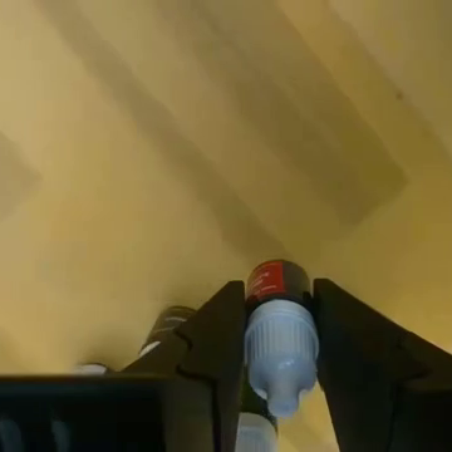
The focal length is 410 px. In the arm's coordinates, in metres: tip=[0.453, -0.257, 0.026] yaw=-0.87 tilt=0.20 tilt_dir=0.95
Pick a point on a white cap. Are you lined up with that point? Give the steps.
White cap: at (280, 333)
Spot straight below the gripper: (283, 300)
Gap right in the image: about -0.001 m
Gap up in the image: about 0.002 m
Image right, in the arm's axes = (cos(yaw), sin(yaw)) = (cos(-0.87), sin(-0.87)) = (0.645, -0.764)
Image up, in the arm's axes = (-sin(yaw), cos(yaw)) = (0.764, 0.645)
Move = gap right * image right + gap up * image up = -0.001 * (0.645, -0.764) + 0.002 * (0.764, 0.645) = (0.001, 0.002) m
Goal = tip + move = (0.453, -0.257) + (0.001, 0.002) = (0.454, -0.255) m
Distance to move = sqrt(0.001^2 + 0.002^2) = 0.002 m
Lined up (within 0.02 m)? 0.002 < 0.02, so yes
